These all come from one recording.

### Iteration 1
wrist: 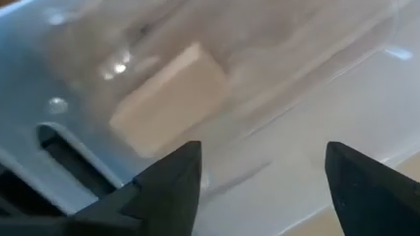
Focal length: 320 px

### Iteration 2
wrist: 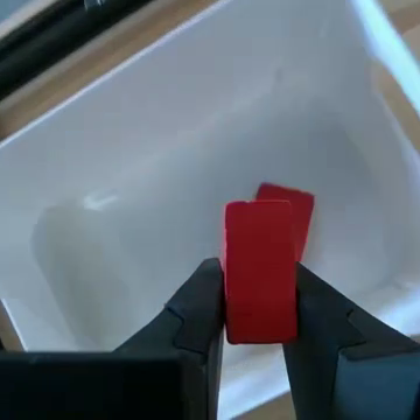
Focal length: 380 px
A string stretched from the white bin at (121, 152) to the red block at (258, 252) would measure 14 cm.
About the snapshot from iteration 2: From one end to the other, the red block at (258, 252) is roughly 3 cm.
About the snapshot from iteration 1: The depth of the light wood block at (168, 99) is 17 cm.
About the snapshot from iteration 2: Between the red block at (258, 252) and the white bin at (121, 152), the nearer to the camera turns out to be the red block.
